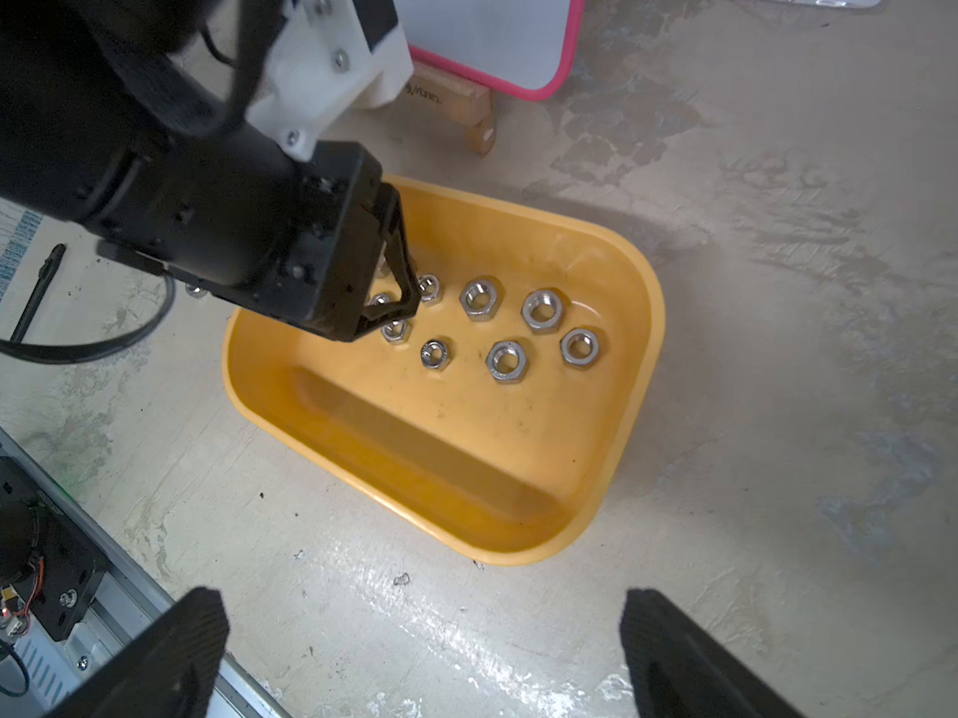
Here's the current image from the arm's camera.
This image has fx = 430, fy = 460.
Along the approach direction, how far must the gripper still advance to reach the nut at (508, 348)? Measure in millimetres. 189 mm
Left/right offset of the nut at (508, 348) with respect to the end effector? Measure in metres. Right by 0.052 m
